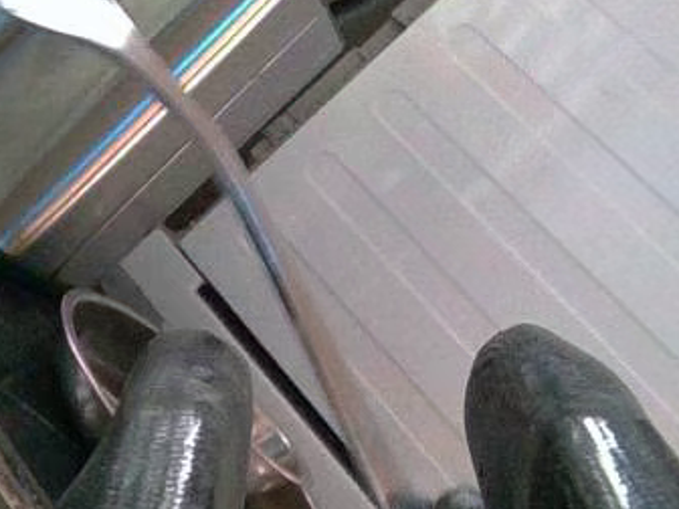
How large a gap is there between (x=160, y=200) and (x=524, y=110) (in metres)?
0.351

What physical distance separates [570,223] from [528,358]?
0.605 metres

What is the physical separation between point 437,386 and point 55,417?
0.382 metres

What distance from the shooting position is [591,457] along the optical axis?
67 millimetres

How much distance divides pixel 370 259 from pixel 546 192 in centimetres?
15.7

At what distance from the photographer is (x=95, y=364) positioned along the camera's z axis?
0.406 m

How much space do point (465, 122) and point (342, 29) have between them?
8.50 inches

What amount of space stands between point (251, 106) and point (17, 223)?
0.151 meters

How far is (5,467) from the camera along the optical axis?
29.0 cm

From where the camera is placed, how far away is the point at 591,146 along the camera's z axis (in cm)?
67.6

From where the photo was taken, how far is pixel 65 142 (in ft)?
1.400

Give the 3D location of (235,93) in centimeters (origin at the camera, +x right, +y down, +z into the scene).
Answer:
(-6.1, -9.2, 46.8)

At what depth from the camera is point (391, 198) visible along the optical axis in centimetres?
71.4

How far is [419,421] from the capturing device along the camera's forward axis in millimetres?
659

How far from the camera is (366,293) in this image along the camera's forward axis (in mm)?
702

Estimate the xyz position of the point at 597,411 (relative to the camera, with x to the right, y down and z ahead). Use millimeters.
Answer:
(23, 14, 72)

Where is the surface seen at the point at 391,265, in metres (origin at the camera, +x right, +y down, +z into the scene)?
(0.043, 0.011, 0.702)

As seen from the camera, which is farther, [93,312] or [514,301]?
[514,301]

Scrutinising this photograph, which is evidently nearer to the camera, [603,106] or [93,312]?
[93,312]

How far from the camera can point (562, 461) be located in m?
0.069
